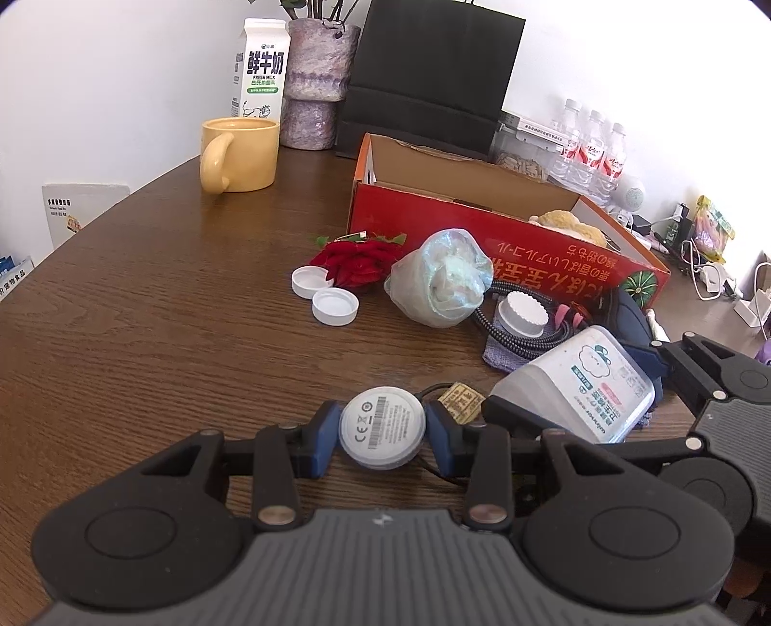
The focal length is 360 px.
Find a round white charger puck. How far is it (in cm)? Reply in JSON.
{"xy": [382, 426], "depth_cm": 14.3}
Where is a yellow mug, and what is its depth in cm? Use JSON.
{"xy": [241, 154], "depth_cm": 34.2}
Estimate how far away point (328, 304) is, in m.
0.233
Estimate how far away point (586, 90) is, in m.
0.536
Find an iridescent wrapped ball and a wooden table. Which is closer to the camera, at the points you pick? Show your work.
Iridescent wrapped ball: pixel (441, 280), depth ≈ 21.2 cm
Wooden table: pixel (169, 337), depth ≈ 19.0 cm
Compare the depths: 19.0 < 21.2
Closer: wooden table
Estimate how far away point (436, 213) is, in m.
0.254
